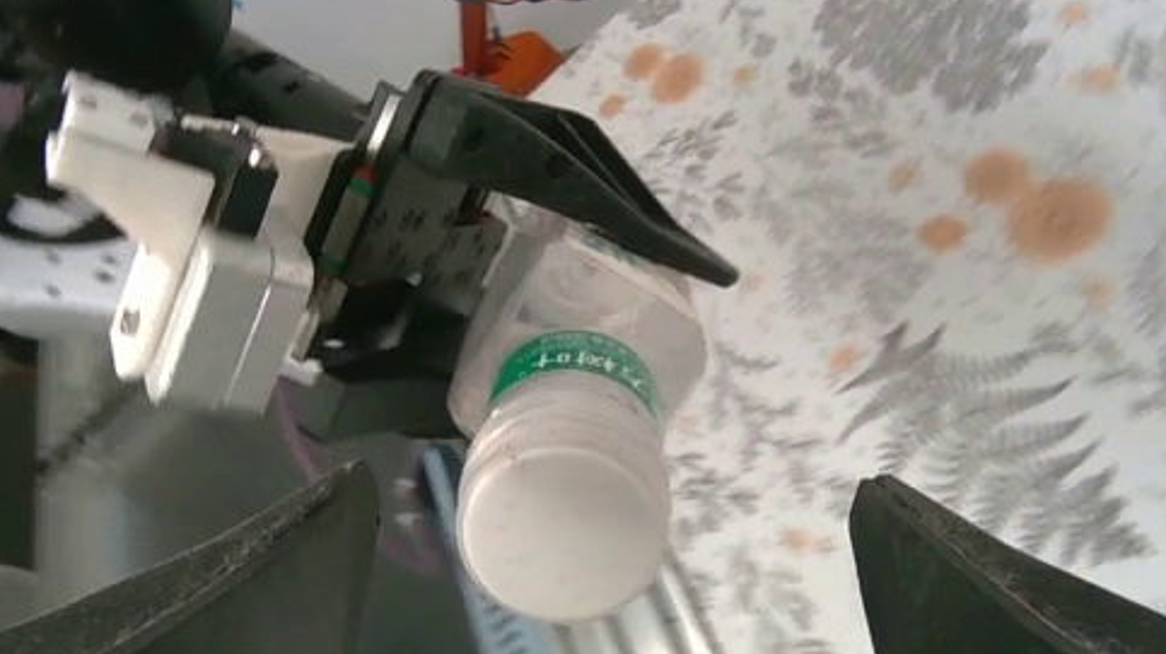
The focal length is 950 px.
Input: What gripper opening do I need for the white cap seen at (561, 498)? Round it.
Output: Approximately 4 cm.
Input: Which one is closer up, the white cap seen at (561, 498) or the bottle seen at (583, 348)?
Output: the white cap
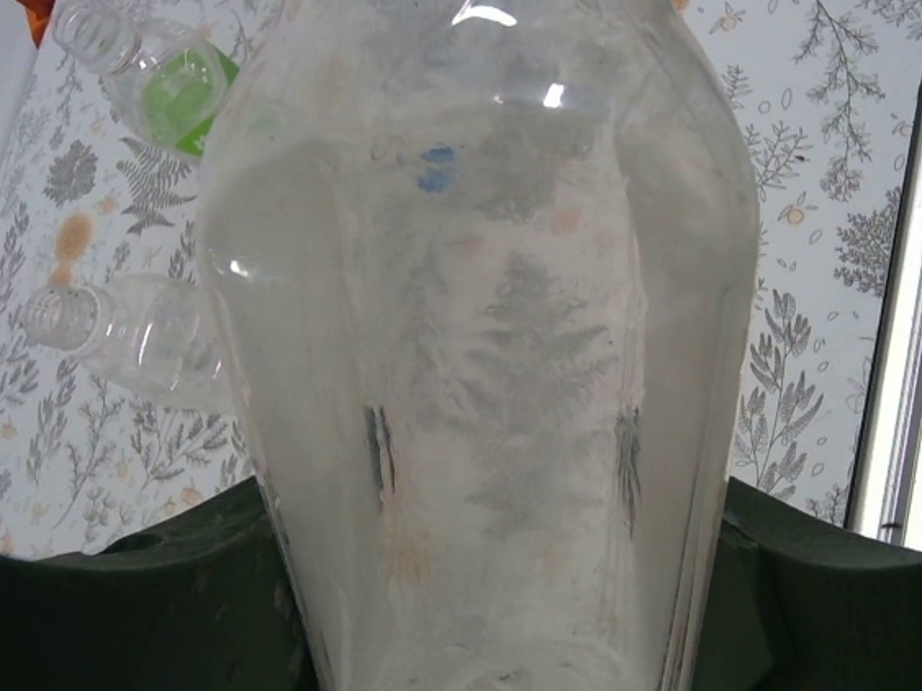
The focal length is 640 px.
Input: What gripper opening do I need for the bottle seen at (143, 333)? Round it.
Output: Approximately 5 cm.
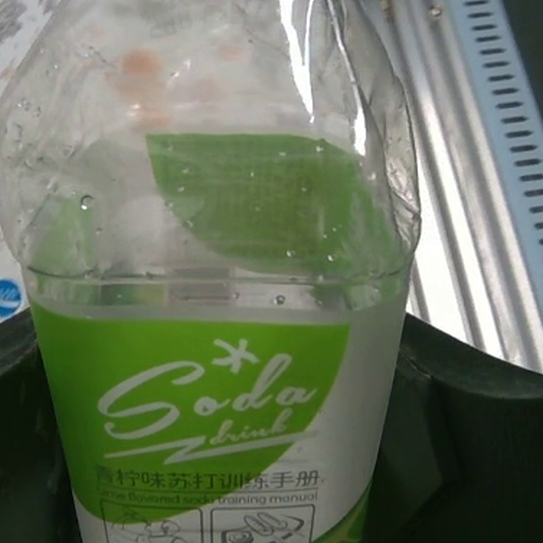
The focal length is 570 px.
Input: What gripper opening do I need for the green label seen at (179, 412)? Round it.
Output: Approximately 4 cm.
